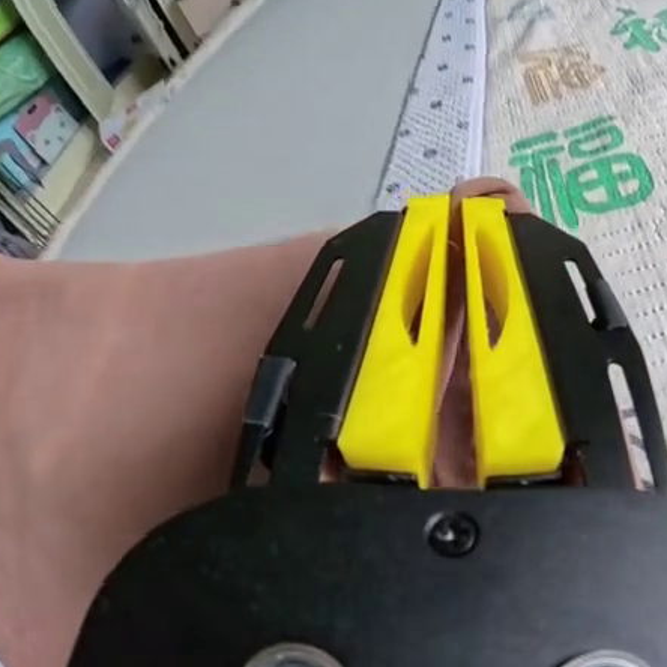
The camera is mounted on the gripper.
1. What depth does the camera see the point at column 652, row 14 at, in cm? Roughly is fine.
26 centimeters from the camera.
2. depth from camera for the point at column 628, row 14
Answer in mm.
It's 275 millimeters away.
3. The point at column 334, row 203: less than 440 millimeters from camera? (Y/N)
Y
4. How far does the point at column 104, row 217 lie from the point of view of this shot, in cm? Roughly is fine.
Close to 53 centimeters.
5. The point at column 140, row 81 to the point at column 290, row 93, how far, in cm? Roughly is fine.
The distance is about 242 centimeters.
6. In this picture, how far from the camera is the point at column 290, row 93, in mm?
Approximately 464 millimeters.
